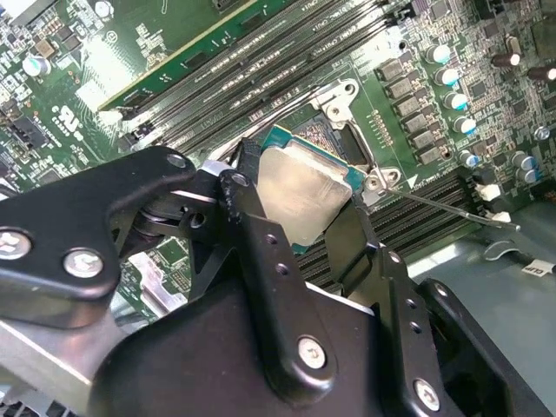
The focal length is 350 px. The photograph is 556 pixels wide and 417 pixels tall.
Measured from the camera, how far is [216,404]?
5.3cm

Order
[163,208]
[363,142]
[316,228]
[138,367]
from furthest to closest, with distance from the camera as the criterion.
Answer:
[363,142] → [316,228] → [163,208] → [138,367]

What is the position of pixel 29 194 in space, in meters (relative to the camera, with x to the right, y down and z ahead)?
(-0.048, -0.002, 0.066)

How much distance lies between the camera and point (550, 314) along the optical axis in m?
0.157

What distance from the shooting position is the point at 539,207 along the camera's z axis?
0.668 ft

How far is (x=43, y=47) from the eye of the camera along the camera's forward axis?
0.164 metres

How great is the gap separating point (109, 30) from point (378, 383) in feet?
0.603

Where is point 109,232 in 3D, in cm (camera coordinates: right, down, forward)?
(-3.3, 0.5, 6.9)

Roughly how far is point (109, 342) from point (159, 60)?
150 millimetres

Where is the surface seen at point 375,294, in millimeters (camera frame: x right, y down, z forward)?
(30, 26, 103)

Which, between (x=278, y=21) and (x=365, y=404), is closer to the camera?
(x=365, y=404)

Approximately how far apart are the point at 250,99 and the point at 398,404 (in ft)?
0.493

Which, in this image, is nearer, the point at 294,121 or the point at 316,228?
the point at 316,228

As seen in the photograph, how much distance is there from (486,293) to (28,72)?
259mm

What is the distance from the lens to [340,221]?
0.148 meters

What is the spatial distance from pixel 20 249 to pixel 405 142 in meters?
0.181

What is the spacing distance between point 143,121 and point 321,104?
0.305 ft

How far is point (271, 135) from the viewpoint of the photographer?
0.437ft

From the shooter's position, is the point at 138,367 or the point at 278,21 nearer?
the point at 138,367

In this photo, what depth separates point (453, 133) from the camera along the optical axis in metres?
0.189

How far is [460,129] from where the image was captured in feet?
0.593

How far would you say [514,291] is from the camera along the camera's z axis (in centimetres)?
17.6

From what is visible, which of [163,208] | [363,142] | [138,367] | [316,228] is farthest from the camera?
[363,142]
